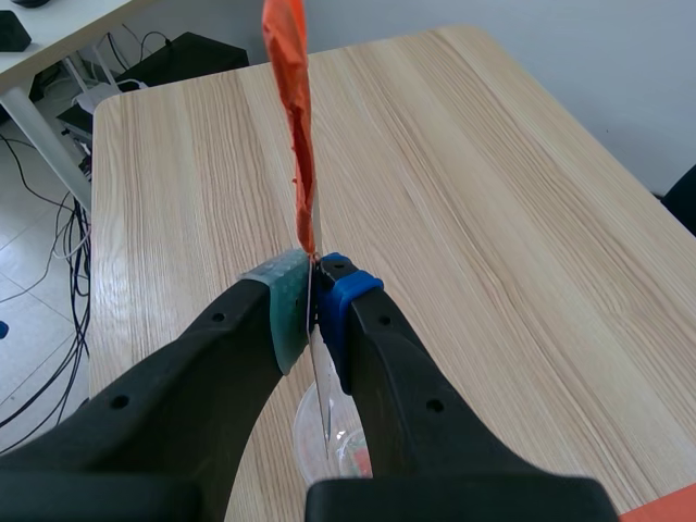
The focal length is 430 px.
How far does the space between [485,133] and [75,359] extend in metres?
1.196

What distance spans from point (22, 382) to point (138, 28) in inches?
42.52

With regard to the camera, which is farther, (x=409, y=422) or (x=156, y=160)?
(x=156, y=160)

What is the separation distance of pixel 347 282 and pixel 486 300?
1.066 feet

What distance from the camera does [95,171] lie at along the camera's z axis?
0.516m

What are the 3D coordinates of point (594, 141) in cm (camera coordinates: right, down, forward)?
(29.4, -14.4, 51.8)

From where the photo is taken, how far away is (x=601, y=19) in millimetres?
731

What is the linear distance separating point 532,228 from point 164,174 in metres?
0.425

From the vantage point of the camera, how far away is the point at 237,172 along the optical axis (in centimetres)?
50.7

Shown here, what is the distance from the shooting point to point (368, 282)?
105 mm

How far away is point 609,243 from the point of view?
434mm

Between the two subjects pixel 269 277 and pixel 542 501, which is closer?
pixel 542 501

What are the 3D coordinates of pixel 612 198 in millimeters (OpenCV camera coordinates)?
(286, -67, 467)

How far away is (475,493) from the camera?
0.045m

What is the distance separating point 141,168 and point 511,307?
45.2cm

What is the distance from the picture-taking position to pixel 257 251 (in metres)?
0.441

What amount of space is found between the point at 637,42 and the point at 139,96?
81.1 cm

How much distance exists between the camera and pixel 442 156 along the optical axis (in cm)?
51.1

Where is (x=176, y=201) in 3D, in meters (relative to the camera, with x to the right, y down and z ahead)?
(-0.203, -0.065, 0.484)

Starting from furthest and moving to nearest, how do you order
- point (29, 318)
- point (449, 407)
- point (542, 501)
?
point (29, 318), point (449, 407), point (542, 501)

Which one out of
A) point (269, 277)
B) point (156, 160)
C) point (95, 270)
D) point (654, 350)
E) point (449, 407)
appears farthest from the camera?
point (156, 160)

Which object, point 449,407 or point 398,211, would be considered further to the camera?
point 398,211

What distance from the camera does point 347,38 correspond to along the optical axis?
3.849 ft
